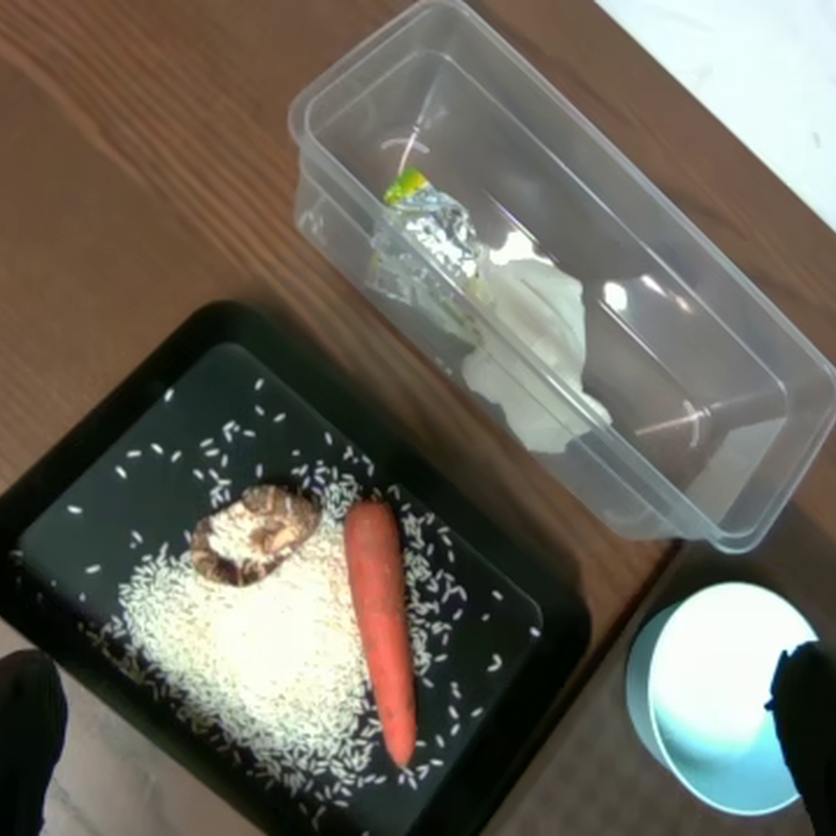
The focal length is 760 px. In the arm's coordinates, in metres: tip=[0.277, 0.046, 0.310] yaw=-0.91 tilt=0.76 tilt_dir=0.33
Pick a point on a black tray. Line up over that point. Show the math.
Black tray: pixel (233, 368)
Going straight down, the gripper lands at: (231, 631)
Offset right in the picture ≈ -0.010 m
Offset up in the picture ≈ 0.141 m
Picture right, in the arm's axes = (cos(yaw), sin(yaw)) = (cos(-0.91), sin(-0.91)) = (0.614, -0.790)
Picture up, in the arm's axes = (-sin(yaw), cos(yaw)) = (0.790, 0.614)
Move = offset right × picture right + offset up × picture up = -0.010 × (0.614, -0.790) + 0.141 × (0.790, 0.614) = (0.105, 0.094) m
New position = tip + move = (0.277, 0.046) + (0.105, 0.094) = (0.382, 0.140) m
Distance to move = √(0.105² + 0.094²) = 0.141 m
Lined up before moving (within 0.02 m)? 0.141 ≥ 0.02, so no
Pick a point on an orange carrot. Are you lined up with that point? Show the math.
Orange carrot: pixel (372, 537)
Going straight down, the gripper lands at: (231, 631)
Offset right in the picture ≈ 0.065 m
Offset up in the picture ≈ 0.048 m
Picture right, in the arm's axes = (cos(yaw), sin(yaw)) = (cos(-0.91), sin(-0.91)) = (0.614, -0.790)
Picture up, in the arm's axes = (-sin(yaw), cos(yaw)) = (0.790, 0.614)
Move = offset right × picture right + offset up × picture up = 0.065 × (0.614, -0.790) + 0.048 × (0.790, 0.614) = (0.078, -0.022) m
New position = tip + move = (0.277, 0.046) + (0.078, -0.022) = (0.355, 0.024) m
Distance to move = √(0.078² + (-0.022)²) = 0.081 m
Lined up (within 0.02 m)? 0.081 ≥ 0.02, so no
